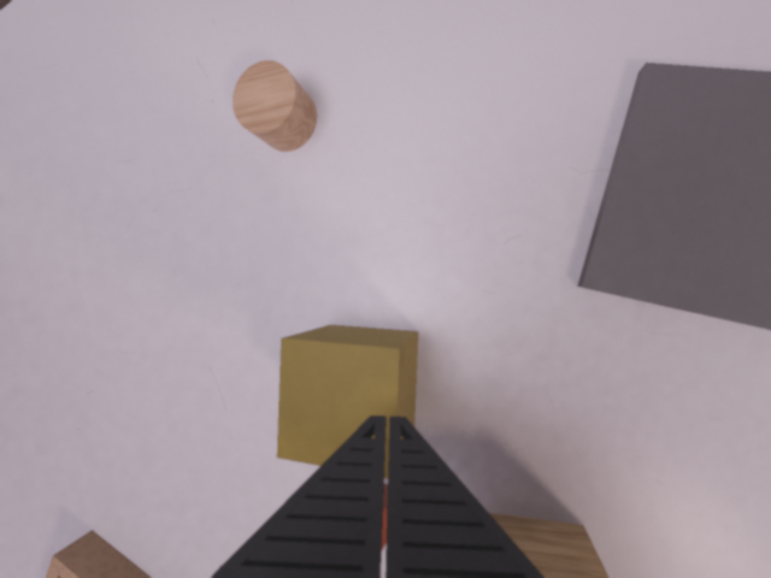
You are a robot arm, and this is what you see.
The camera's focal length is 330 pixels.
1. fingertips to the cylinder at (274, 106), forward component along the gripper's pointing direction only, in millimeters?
96 millimeters.
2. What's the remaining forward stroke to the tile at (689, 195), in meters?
Roughly 0.058 meters ahead of the tips.
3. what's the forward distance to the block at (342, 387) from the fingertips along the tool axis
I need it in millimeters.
That'd be 17 millimeters.
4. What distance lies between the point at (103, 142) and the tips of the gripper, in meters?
Roughly 0.239 meters.
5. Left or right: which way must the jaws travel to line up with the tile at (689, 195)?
I'm going with right.
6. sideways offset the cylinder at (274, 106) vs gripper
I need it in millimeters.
Approximately 54 millimeters to the left.
